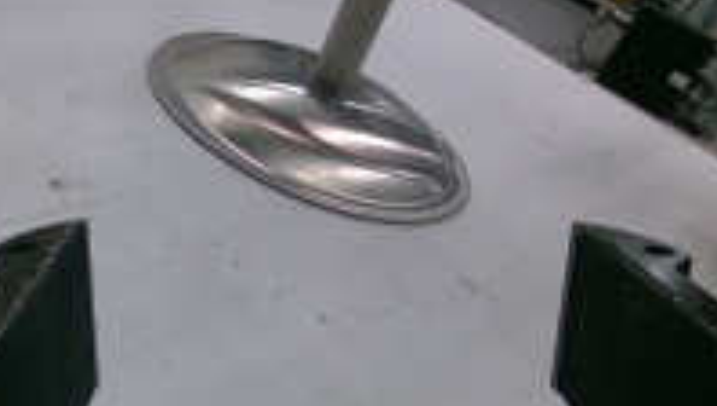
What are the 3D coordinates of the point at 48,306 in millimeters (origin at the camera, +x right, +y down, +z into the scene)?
(-35, 12, 85)

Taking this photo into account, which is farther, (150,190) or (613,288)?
(150,190)

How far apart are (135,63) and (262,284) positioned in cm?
13.8

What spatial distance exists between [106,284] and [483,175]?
0.221m

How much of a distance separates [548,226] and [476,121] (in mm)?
100

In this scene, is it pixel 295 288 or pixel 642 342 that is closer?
pixel 642 342

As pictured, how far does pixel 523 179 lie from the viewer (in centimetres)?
40.1

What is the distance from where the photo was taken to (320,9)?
19.58 inches

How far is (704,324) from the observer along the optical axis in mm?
83

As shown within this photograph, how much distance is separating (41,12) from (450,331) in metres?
0.215

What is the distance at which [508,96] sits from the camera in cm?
51.5

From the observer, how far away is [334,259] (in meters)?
0.262

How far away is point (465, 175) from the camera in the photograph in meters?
0.366

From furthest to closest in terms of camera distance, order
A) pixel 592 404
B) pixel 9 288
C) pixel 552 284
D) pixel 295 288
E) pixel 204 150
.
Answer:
pixel 552 284 → pixel 204 150 → pixel 295 288 → pixel 592 404 → pixel 9 288

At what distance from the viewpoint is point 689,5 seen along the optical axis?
135.38 inches

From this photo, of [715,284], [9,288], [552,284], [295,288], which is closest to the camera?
[9,288]

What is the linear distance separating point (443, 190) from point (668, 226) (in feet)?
0.515

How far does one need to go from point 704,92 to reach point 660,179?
2.717 m

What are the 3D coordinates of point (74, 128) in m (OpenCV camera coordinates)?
(-0.096, -0.025, 0.258)

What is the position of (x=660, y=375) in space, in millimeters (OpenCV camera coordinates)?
(32, 19, 89)

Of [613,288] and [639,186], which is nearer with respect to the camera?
[613,288]

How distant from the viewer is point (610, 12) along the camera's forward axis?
3.849 m

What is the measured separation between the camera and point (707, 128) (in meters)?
3.058
